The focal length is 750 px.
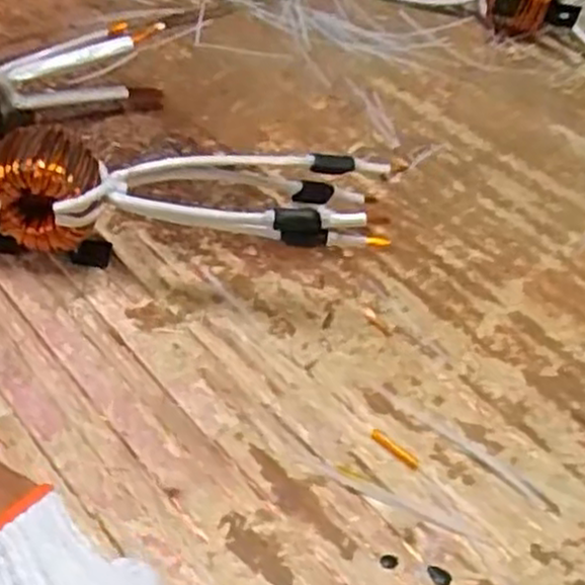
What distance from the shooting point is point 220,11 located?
2.992 ft

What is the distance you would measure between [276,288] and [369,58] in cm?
40.5

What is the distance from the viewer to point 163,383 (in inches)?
20.11

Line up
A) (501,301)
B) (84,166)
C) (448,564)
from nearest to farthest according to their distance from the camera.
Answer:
1. (448,564)
2. (84,166)
3. (501,301)

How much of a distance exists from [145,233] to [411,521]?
1.004 feet

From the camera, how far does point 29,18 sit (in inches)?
32.69

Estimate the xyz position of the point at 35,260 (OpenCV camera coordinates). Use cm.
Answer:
(-19.9, -2.5, 56.3)

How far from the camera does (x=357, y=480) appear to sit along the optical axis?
48.8 centimetres

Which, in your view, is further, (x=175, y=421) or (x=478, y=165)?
(x=478, y=165)

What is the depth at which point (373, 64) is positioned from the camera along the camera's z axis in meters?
0.889

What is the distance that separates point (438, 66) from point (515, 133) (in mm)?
140

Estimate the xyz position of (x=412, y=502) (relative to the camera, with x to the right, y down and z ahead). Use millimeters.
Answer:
(74, 134, 481)

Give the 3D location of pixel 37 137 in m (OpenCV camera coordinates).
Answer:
(-0.188, -0.114, 0.541)

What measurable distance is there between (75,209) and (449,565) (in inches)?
13.36

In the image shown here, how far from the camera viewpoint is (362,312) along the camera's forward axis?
599 millimetres

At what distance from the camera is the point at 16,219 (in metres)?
0.527

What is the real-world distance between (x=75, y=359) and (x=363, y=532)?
0.223m

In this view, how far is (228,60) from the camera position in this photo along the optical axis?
825 millimetres

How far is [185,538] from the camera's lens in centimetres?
43.1

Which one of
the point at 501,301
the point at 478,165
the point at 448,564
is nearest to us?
the point at 448,564

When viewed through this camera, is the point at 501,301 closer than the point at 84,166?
No

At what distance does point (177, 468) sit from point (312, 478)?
0.087 m
